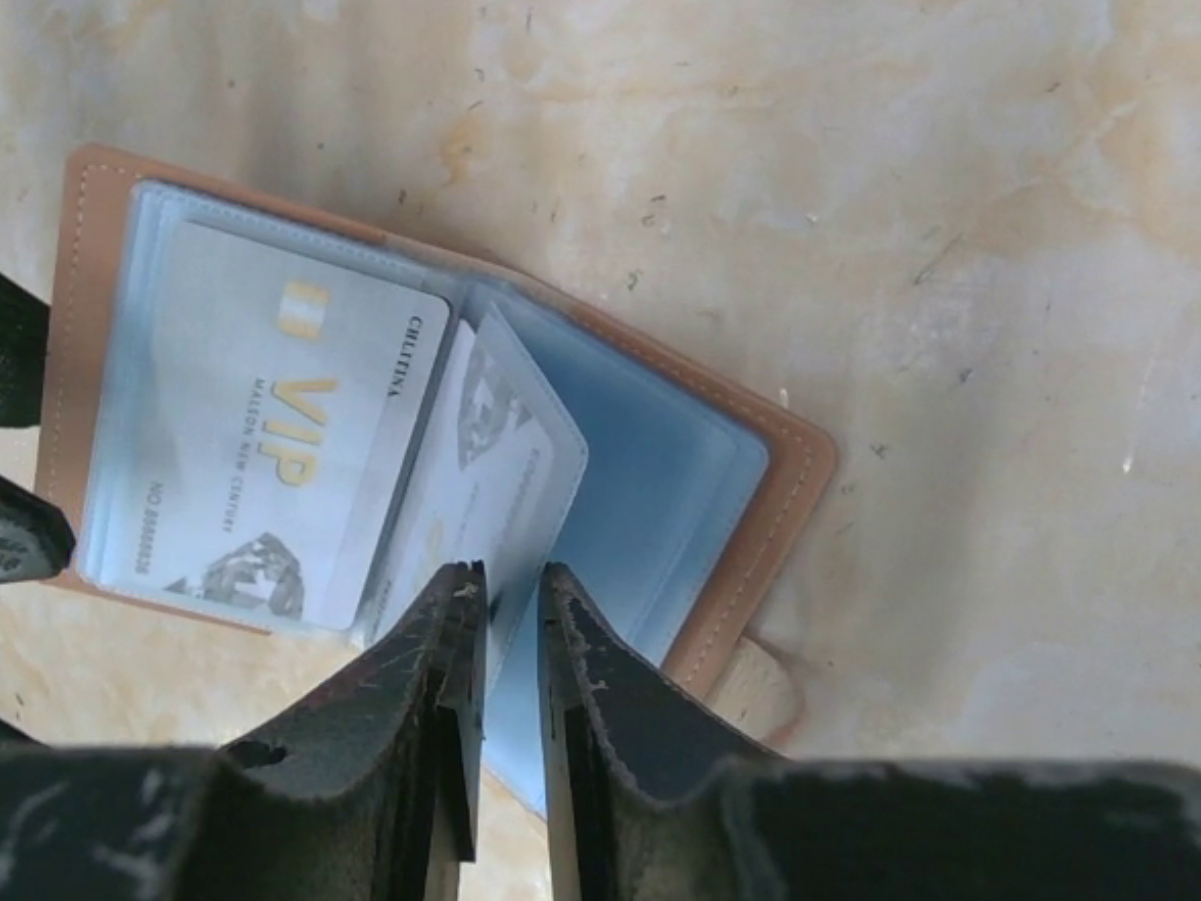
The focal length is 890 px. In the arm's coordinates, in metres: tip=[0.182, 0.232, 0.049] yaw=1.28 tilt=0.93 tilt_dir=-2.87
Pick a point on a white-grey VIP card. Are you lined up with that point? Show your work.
White-grey VIP card: pixel (278, 358)
Going straight down, the gripper lands at: (615, 541)
Offset right in the picture ≈ -0.056 m
Offset up in the picture ≈ 0.036 m
Picture right, in the arm's axes = (cos(yaw), sin(yaw)) = (cos(1.28), sin(1.28)) = (0.287, 0.958)
Picture up, in the arm's axes = (-sin(yaw), cos(yaw)) = (-0.958, 0.287)
Move = offset right · picture right + offset up · picture up = -0.056 · (0.287, 0.958) + 0.036 · (-0.958, 0.287) = (-0.051, -0.043) m
New position = tip + move = (0.182, 0.232) + (-0.051, -0.043) = (0.131, 0.189) m
Distance to move = √((-0.051)² + (-0.043)²) = 0.067 m
Lined up (within 0.02 m)? 0.067 ≥ 0.02, so no
